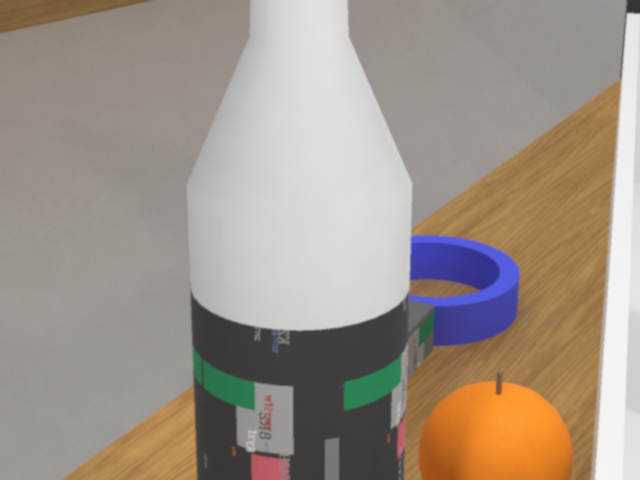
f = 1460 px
Euclidean distance the surface at 522,188 to the surface at 195,74 (millimetres): 2820
deeper of the surface at 250,79 and the surface at 179,386: surface at 179,386
the surface at 522,188 depth (millimetres): 1006
closer one (the surface at 520,295, the surface at 398,145): surface at 520,295
closest to lens, the surface at 195,74 or the surface at 290,212: surface at 290,212
the surface at 290,212 to the surface at 179,386 dist (millimetres): 1800
